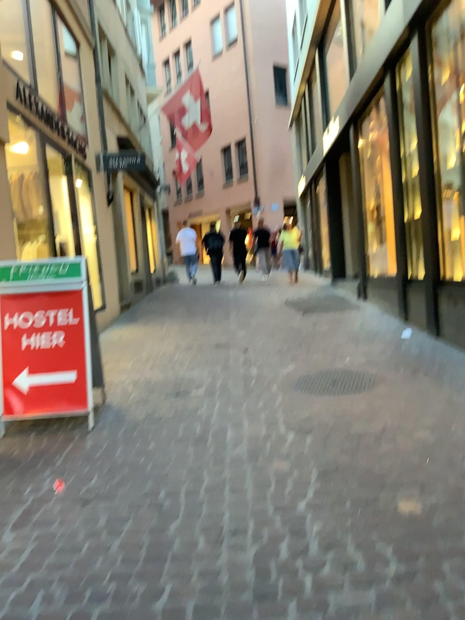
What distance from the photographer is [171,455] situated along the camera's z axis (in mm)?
3135

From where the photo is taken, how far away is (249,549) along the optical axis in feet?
6.90

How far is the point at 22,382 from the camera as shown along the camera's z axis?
11.5ft

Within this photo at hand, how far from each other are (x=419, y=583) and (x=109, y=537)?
1.27 metres

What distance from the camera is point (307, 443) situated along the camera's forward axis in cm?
316

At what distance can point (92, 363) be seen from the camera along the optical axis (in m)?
3.97

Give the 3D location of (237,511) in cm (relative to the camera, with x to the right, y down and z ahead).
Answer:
(3, 98, 243)

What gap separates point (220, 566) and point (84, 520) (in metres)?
0.75

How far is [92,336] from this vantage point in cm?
395

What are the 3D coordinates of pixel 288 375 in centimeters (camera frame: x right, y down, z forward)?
(53, 67, 477)

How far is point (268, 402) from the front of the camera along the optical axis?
4.06 meters

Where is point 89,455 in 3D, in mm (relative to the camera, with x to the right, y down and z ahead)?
(-878, 941, 3186)

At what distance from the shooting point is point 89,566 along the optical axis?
6.71 ft

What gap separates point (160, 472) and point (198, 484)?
28 cm

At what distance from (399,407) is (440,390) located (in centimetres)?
48

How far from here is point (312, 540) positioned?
2119 millimetres

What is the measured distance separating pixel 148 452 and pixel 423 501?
1.63 m

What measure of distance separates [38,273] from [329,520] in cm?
261

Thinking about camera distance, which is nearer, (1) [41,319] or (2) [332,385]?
(1) [41,319]
